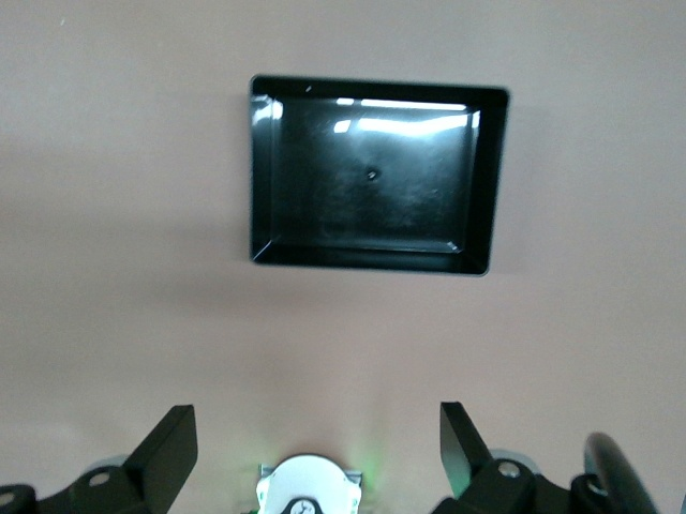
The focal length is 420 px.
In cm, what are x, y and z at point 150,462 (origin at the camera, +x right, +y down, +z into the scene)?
(-5.4, 5.7, 11.4)

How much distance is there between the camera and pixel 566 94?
580mm

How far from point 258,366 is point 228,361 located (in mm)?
51

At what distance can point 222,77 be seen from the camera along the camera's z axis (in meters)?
0.59

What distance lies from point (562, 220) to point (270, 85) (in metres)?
0.47

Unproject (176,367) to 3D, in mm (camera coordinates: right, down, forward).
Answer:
(-288, 186, 701)

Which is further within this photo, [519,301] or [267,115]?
[519,301]

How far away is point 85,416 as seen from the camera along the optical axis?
2.394 feet

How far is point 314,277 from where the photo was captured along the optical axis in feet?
2.16

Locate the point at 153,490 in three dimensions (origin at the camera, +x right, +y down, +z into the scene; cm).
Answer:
(-5.4, 6.6, 11.6)

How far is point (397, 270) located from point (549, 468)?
48.2 centimetres

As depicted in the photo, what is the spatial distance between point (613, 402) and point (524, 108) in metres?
0.51

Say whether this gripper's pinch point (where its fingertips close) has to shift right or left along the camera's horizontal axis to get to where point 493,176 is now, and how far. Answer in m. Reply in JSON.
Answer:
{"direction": "right", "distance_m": 0.212}

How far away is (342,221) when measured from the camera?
634mm

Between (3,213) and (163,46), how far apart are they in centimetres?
36.6

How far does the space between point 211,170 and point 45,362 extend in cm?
45.0

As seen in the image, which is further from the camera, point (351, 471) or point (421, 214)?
point (351, 471)

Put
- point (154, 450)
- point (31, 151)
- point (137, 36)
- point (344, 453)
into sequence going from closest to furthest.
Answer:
point (154, 450), point (137, 36), point (31, 151), point (344, 453)

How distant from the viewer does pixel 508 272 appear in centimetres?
64.7

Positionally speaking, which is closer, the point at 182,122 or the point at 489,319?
the point at 182,122

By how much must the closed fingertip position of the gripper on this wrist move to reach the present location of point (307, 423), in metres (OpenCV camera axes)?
(-0.057, 0.229, 0.559)

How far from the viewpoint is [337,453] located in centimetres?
73.8

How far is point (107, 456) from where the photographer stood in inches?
29.56

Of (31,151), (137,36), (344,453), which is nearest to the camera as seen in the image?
(137,36)

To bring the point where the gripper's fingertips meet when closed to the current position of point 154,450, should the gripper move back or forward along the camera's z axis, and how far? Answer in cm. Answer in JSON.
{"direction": "back", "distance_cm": 4.6}

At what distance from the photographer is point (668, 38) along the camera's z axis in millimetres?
558

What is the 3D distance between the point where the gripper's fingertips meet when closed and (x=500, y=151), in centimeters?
47.9
